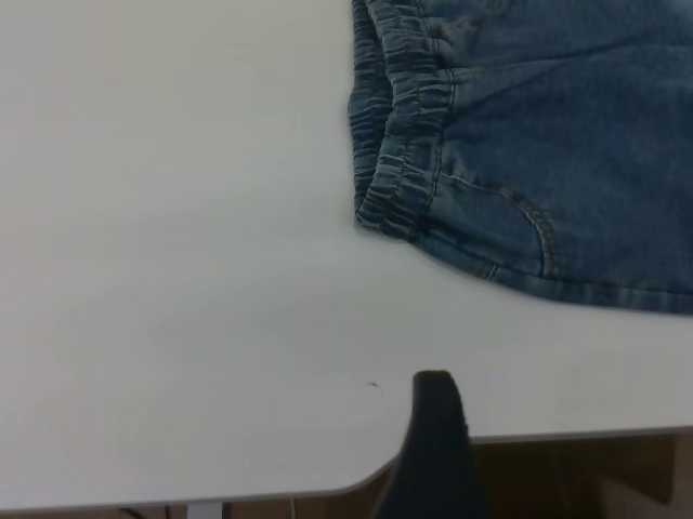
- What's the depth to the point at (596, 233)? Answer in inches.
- 17.3 inches
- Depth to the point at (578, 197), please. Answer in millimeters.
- 447 millimeters
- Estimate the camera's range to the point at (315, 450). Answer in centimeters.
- 40.6 centimeters
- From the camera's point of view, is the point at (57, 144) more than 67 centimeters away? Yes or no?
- No
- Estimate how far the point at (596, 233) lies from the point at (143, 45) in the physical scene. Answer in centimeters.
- 36.3 centimeters
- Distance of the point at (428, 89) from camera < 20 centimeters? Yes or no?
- No
